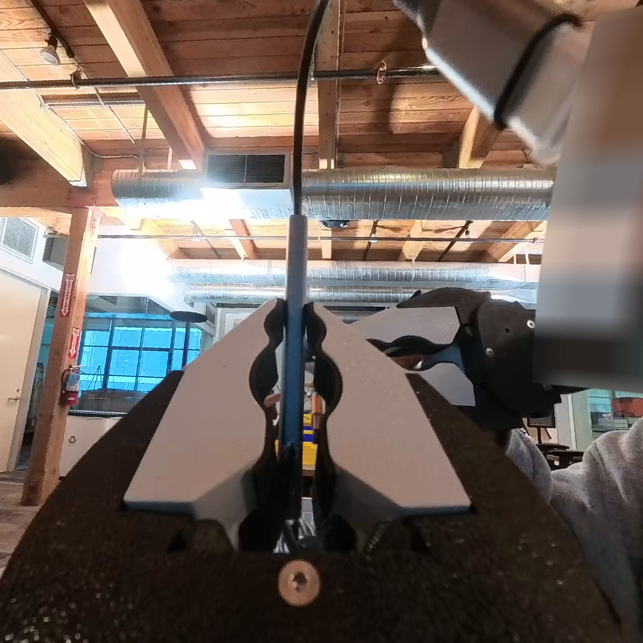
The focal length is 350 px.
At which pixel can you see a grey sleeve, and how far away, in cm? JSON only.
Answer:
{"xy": [602, 487], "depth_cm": 32.9}

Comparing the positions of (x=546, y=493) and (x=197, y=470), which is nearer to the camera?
(x=197, y=470)

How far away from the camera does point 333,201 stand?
289.8 cm

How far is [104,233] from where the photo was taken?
4.660 m

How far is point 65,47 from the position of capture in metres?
2.469

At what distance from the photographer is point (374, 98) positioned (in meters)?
2.988

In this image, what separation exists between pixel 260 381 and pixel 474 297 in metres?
0.185

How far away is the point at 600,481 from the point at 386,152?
3.712 meters

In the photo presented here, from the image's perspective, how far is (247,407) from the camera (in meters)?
0.081

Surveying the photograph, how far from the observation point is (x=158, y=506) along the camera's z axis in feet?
0.194

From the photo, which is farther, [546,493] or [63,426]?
[63,426]

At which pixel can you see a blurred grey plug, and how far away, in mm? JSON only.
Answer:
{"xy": [487, 43], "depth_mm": 75}

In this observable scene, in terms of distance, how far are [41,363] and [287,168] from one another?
4.390m

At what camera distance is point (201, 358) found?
9.7 cm

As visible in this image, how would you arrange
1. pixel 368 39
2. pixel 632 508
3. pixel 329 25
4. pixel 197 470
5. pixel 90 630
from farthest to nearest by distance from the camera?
pixel 368 39
pixel 329 25
pixel 632 508
pixel 197 470
pixel 90 630

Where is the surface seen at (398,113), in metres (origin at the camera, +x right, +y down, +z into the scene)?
(0.627, -1.745, 3.142)

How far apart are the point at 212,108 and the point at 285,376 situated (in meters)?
3.537

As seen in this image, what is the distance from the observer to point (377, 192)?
2.860 meters

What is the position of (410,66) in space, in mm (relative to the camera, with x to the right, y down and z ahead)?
(616, -1824, 2695)
